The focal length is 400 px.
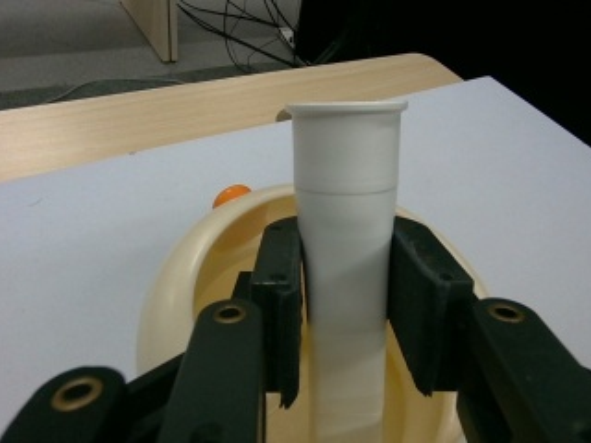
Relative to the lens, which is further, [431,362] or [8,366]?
[8,366]

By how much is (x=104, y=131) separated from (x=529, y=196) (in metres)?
0.342

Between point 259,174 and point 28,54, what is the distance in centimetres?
171.0

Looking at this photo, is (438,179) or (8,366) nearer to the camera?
(8,366)

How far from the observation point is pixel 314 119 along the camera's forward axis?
0.079m

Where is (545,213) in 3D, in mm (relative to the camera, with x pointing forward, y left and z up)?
(311, -200, 7)

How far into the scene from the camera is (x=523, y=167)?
1.142 ft

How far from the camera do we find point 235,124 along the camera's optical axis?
34.9cm

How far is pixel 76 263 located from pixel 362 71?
36.5 centimetres

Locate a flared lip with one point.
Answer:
(348,107)

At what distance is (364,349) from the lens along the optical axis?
0.296ft

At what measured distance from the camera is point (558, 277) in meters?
0.268

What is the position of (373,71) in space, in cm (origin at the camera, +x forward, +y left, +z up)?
(46.0, -9.1, 17.4)

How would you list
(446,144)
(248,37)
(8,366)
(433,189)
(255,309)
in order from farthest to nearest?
(248,37) → (446,144) → (433,189) → (8,366) → (255,309)

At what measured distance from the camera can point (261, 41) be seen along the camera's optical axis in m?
1.908

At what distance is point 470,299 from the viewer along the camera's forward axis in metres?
0.072

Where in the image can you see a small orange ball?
(231,194)

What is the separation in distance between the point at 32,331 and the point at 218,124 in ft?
0.702

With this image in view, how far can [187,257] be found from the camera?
9.0cm
